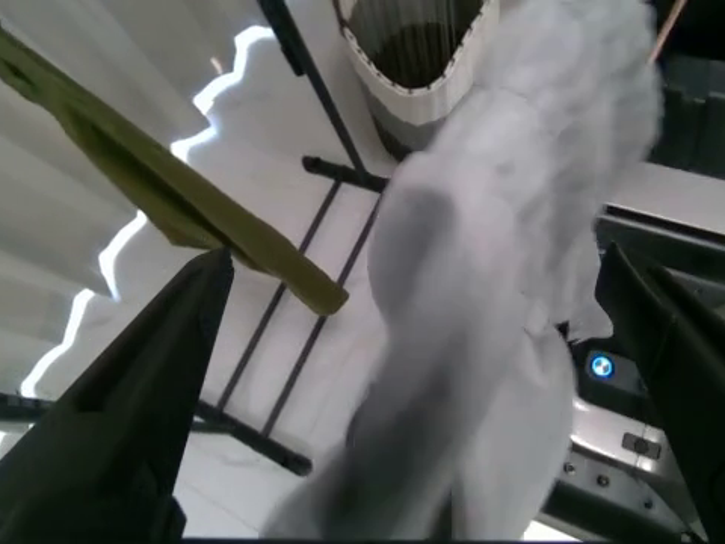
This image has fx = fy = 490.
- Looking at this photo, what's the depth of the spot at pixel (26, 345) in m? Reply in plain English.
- Roughly 1.35 metres.
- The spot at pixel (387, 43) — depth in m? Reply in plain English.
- Roughly 1.32 metres.
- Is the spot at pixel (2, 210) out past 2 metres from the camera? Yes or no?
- no
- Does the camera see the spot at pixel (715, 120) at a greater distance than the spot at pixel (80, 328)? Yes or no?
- no
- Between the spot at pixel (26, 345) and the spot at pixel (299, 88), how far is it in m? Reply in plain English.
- Around 1.09 metres, point to point.
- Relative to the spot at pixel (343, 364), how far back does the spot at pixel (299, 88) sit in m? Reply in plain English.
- 0.37 metres behind.
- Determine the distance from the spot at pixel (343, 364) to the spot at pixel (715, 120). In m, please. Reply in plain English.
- It comes to 0.93 metres.
